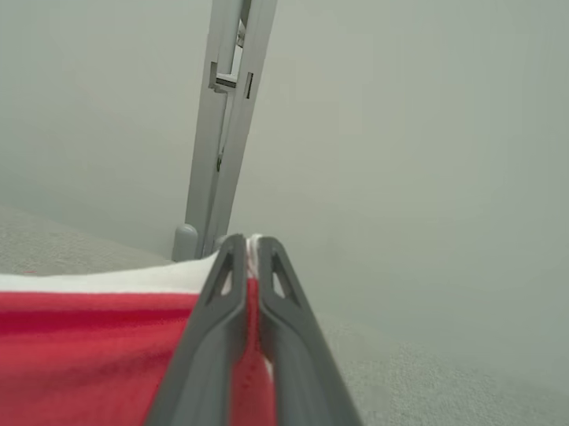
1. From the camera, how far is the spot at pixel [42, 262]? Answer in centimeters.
29.9 centimeters
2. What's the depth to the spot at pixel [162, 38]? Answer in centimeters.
51.7 centimeters
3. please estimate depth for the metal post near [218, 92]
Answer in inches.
21.3 inches
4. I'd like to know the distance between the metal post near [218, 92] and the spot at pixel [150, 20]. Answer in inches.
5.2 inches
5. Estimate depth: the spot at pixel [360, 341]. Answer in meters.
0.326 meters
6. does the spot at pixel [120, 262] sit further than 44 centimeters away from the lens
no
